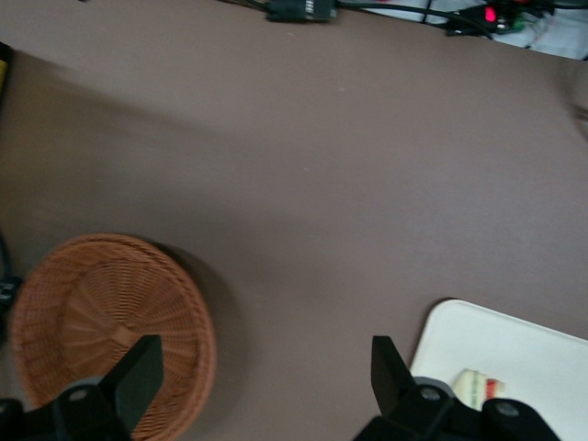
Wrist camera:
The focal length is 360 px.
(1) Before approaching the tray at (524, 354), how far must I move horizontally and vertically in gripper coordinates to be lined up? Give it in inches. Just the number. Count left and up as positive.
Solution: (-11.6, -6.0)
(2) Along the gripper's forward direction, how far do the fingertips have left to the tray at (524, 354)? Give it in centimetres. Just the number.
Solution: 25.2
